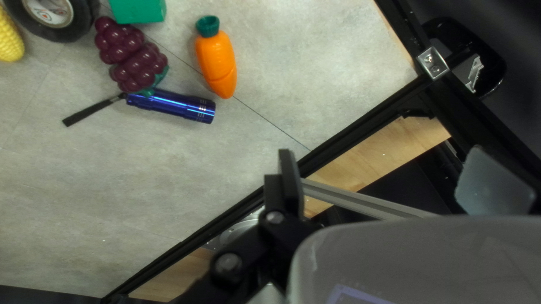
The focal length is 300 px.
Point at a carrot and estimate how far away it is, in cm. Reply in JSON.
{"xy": [215, 53], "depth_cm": 26.6}
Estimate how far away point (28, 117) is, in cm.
32.1
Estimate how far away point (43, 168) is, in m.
0.376
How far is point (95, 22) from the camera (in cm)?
24.5
